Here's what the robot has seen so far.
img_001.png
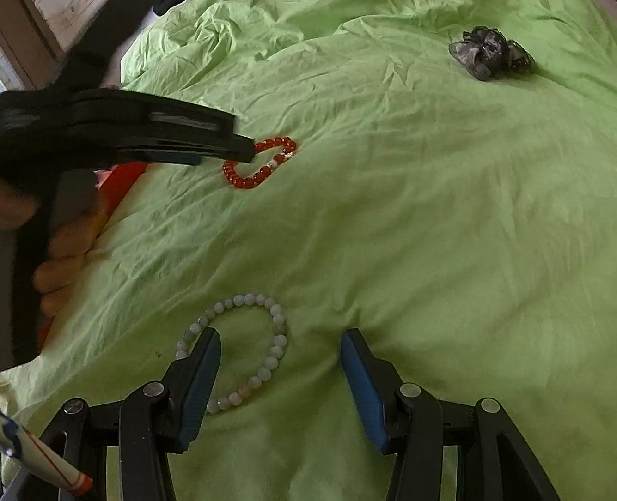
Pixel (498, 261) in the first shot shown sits 0.115 m from the camera.
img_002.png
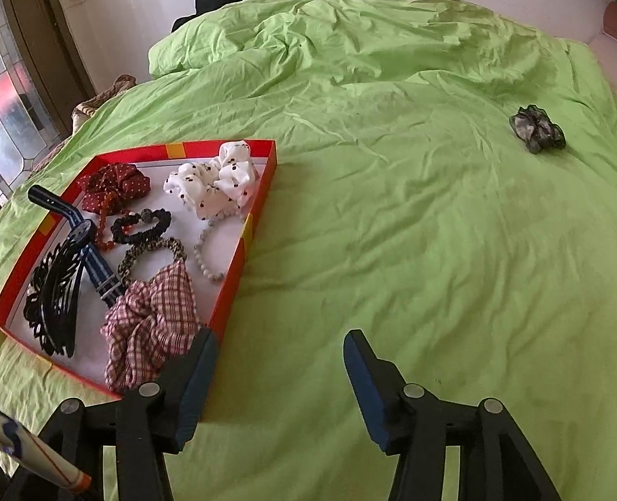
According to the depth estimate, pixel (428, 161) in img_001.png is 0.166 m from the camera.
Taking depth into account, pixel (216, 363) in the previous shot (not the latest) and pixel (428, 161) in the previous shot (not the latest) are 0.166 m apart.
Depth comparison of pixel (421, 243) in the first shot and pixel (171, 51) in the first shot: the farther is pixel (171, 51) in the first shot.
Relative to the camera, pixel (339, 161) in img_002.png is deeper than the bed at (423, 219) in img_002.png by 0.058 m.
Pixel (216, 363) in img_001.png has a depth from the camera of 0.106 m.
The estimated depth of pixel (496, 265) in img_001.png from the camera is 0.114 m.
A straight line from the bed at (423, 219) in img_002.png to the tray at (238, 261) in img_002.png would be 0.159 m long.
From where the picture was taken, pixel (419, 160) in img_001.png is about 0.168 m away.
